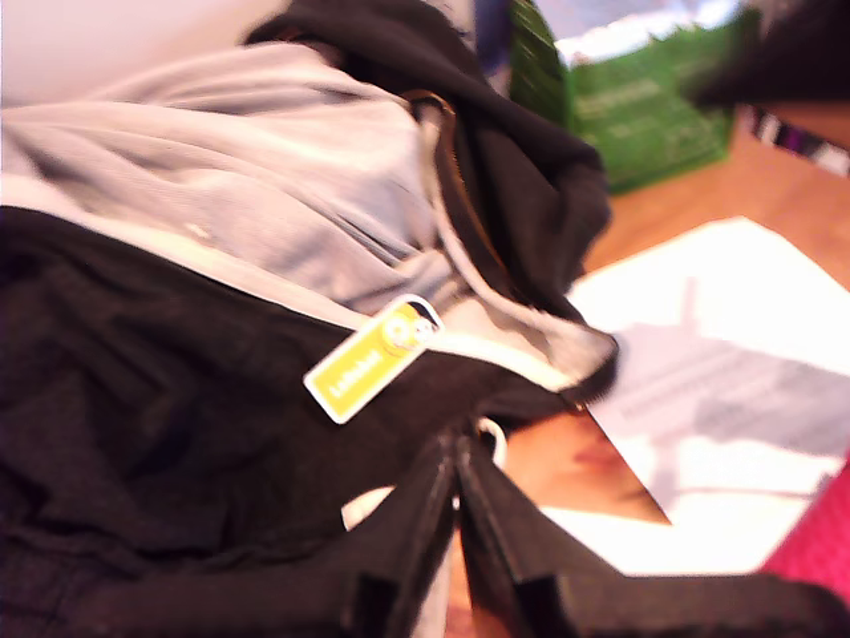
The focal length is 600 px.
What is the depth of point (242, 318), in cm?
33.2
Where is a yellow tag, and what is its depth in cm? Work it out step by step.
Location: (361, 366)
Edges: (354, 333), (394, 377)
Size in pixels = √((394 - 354)² + (377 - 333)²) = 59 px
Physical size ≈ 3.9 cm
Distance = focal length · physical size / size in pixels = 600 · 3.9 / 59 = 39.7 cm
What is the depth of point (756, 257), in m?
0.457
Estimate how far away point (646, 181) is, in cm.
51.8
